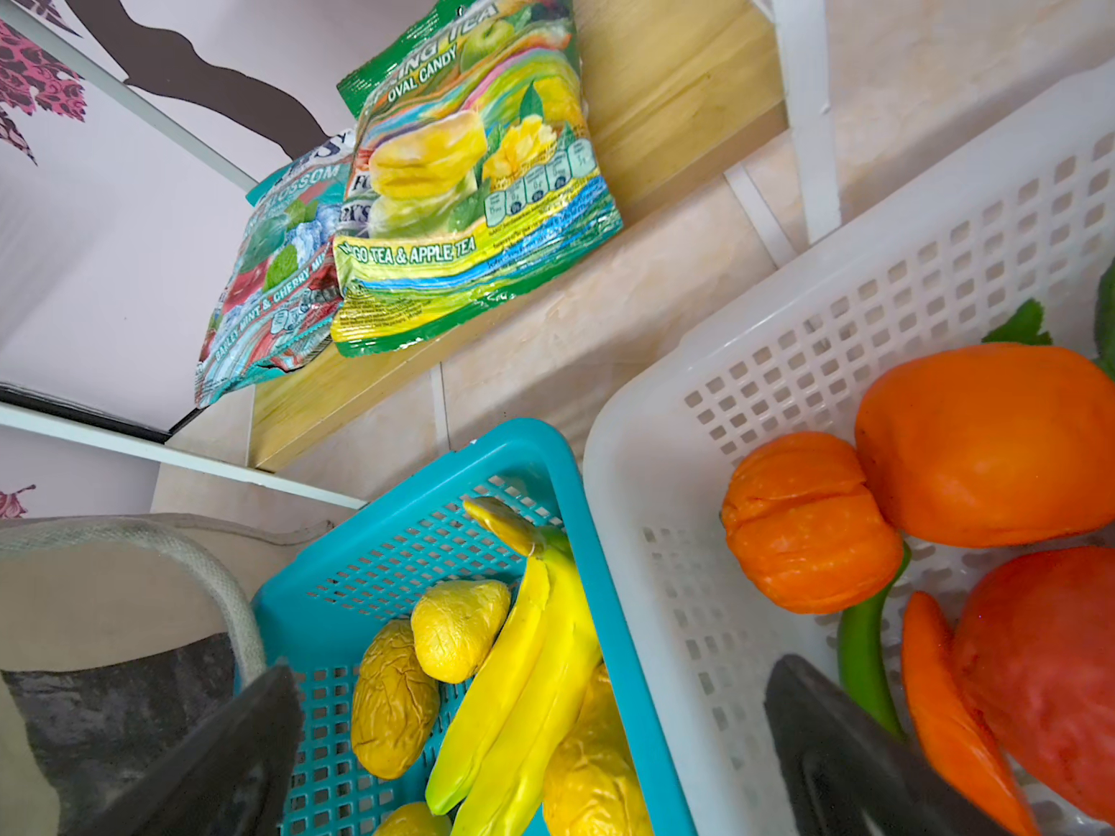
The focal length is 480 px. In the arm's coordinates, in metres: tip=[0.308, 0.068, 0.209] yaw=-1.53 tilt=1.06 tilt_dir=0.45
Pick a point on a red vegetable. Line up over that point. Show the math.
Red vegetable: at (1102, 694)
Spot straight below the gripper: (687, 677)
Error right in the picture ≈ 0.102 m
Error up in the picture ≈ -0.004 m
Picture right, in the arm's axes = (cos(yaw), sin(yaw)) = (cos(-1.53), sin(-1.53)) = (0.041, -0.999)
Picture up, in the arm's axes = (-sin(yaw), cos(yaw)) = (0.999, 0.041)
Move = error right × picture right + error up × picture up = 0.102 × (0.041, -0.999) + (-0.004) × (0.999, 0.041) = (0.000, -0.102) m
Goal = tip + move = (0.308, 0.068) + (0.000, -0.102) = (0.308, -0.034) m
Length of the move = √(0.000² + (-0.102)²) = 0.102 m
Lined up before moving (within 0.02 m)? 0.102 ≥ 0.02, so no
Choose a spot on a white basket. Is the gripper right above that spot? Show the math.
White basket: at (833, 298)
Spot straight below the gripper: (687, 677)
Error right in the picture ≈ 0.073 m
Error up in the picture ≈ 0.117 m
Picture right, in the arm's axes = (cos(yaw), sin(yaw)) = (cos(-1.53), sin(-1.53)) = (0.041, -0.999)
Picture up, in the arm's axes = (-sin(yaw), cos(yaw)) = (0.999, 0.041)
Move = error right × picture right + error up × picture up = 0.073 × (0.041, -0.999) + 0.117 × (0.999, 0.041) = (0.120, -0.068) m
Goal = tip + move = (0.308, 0.068) + (0.120, -0.068) = (0.428, 0.000) m
Length of the move = √(0.120² + (-0.068)²) = 0.138 m
Lined up (within 0.02 m)? 0.138 ≥ 0.02, so no
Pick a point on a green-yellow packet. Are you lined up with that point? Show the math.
Green-yellow packet: at (468, 187)
Spot straight below the gripper: (687, 677)
Error right in the picture ≈ -0.028 m
Error up in the picture ≈ 0.150 m
Picture right, in the arm's axes = (cos(yaw), sin(yaw)) = (cos(-1.53), sin(-1.53)) = (0.041, -0.999)
Picture up, in the arm's axes = (-sin(yaw), cos(yaw)) = (0.999, 0.041)
Move = error right × picture right + error up × picture up = -0.028 × (0.041, -0.999) + 0.150 × (0.999, 0.041) = (0.149, 0.034) m
Goal = tip + move = (0.308, 0.068) + (0.149, 0.034) = (0.457, 0.102) m
Length of the move = √(0.149² + 0.034²) = 0.153 m
Lined up (within 0.02 m)? 0.153 ≥ 0.02, so no
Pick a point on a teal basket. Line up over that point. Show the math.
Teal basket: at (579, 522)
Spot straight below the gripper: (687, 677)
Error right in the picture ≈ -0.036 m
Error up in the picture ≈ 0.054 m
Picture right, in the arm's axes = (cos(yaw), sin(yaw)) = (cos(-1.53), sin(-1.53)) = (0.041, -0.999)
Picture up, in the arm's axes = (-sin(yaw), cos(yaw)) = (0.999, 0.041)
Move = error right × picture right + error up × picture up = -0.036 × (0.041, -0.999) + 0.054 × (0.999, 0.041) = (0.052, 0.038) m
Goal = tip + move = (0.308, 0.068) + (0.052, 0.038) = (0.360, 0.106) m
Length of the move = √(0.052² + 0.038²) = 0.064 m
Lined up before moving (within 0.02 m)? 0.064 ≥ 0.02, so no
